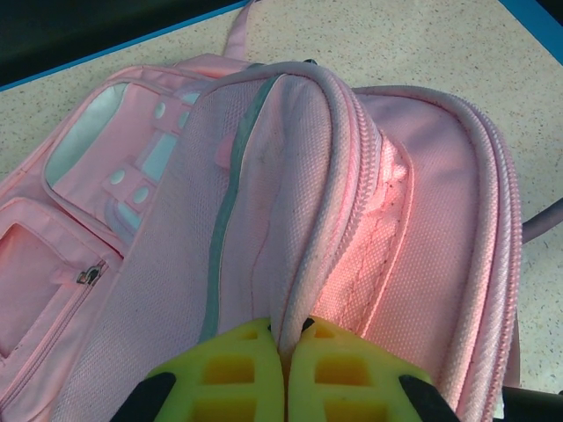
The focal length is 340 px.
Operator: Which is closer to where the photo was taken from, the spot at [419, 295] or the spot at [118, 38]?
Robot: The spot at [419, 295]
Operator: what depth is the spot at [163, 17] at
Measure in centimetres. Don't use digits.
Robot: Forty-four centimetres
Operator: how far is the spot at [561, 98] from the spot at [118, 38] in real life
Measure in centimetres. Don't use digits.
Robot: Fifty-eight centimetres
